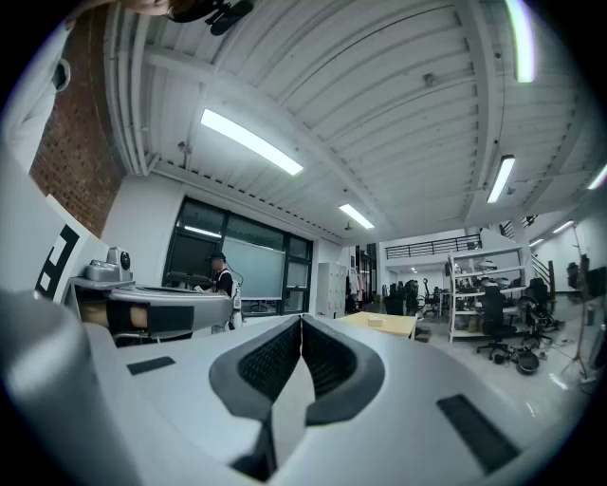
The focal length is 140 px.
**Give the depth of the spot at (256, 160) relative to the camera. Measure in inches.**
74.6 in

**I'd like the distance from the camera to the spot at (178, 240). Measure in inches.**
85.5 in

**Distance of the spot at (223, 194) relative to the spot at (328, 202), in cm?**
207.8 cm

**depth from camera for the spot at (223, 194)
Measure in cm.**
243.1 cm

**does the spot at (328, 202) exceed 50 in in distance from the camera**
yes

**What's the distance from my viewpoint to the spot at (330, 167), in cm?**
169.2 cm

